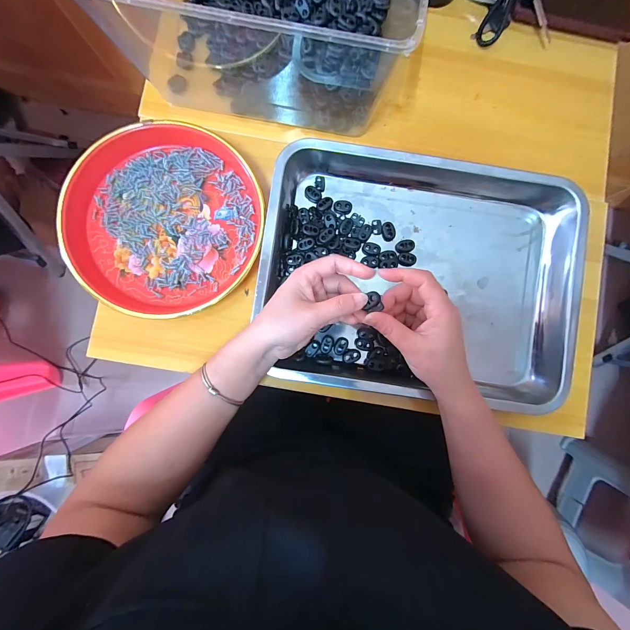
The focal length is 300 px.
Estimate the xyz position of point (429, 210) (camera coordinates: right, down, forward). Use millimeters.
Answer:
(142, -130, 367)

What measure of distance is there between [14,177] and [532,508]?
1.37m

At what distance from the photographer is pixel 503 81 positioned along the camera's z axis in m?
0.40

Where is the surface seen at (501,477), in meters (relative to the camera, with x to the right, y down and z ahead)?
(0.185, 0.161, 0.295)

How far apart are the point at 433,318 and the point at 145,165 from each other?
375 mm

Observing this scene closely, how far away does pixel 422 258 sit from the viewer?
0.36 metres

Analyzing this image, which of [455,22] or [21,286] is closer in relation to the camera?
[455,22]

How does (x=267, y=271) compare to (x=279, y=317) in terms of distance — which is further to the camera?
(x=267, y=271)

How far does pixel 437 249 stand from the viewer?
36.7 centimetres

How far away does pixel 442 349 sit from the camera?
0.26m

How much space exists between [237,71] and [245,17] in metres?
0.16

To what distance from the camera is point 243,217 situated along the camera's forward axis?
36.4 centimetres

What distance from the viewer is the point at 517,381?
35.3 centimetres

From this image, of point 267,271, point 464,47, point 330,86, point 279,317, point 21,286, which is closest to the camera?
point 279,317

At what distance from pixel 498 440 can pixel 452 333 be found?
12.8cm

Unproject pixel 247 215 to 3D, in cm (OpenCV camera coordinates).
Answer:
(-8.1, -12.1, 36.4)

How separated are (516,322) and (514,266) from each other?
7.0 centimetres

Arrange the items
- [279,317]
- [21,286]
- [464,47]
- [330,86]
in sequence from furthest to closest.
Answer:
[21,286] → [464,47] → [330,86] → [279,317]

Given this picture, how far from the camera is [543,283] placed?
0.36 metres

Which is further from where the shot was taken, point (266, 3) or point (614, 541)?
point (614, 541)

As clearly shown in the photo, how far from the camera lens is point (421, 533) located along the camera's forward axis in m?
0.34

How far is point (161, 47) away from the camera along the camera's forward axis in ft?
1.27

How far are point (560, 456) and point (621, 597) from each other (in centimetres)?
33.2
